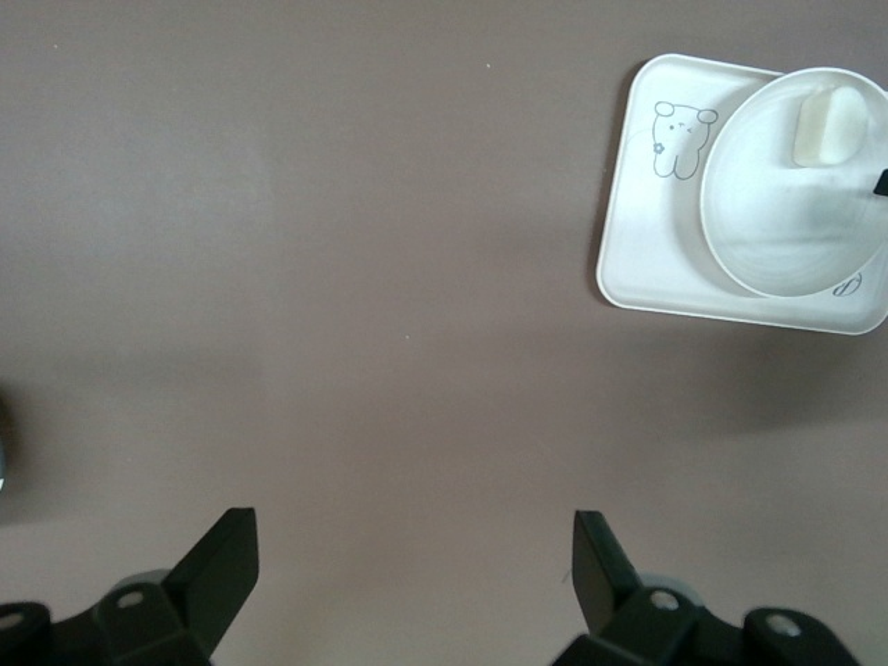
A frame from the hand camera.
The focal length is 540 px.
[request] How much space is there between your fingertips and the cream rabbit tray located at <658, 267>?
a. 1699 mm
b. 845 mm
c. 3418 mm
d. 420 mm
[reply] d. 420 mm
